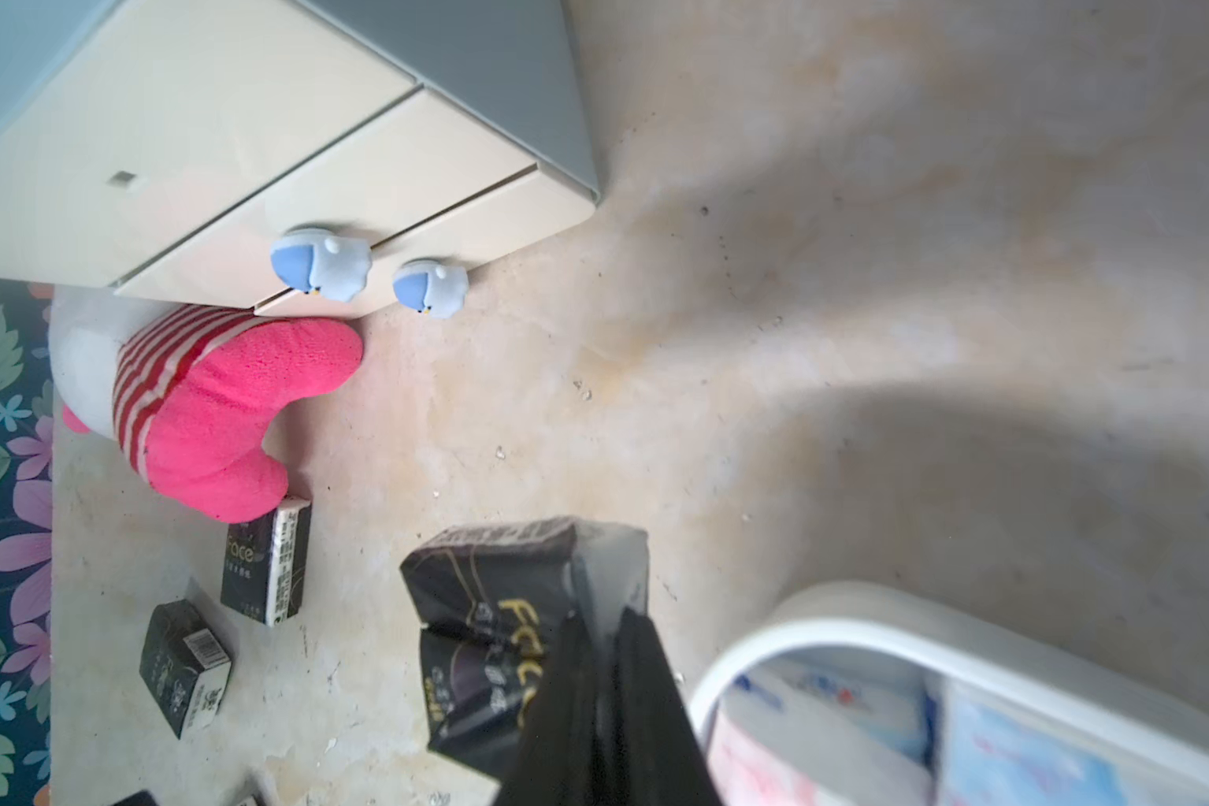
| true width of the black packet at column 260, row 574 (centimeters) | 5 |
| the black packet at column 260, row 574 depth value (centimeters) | 30 |
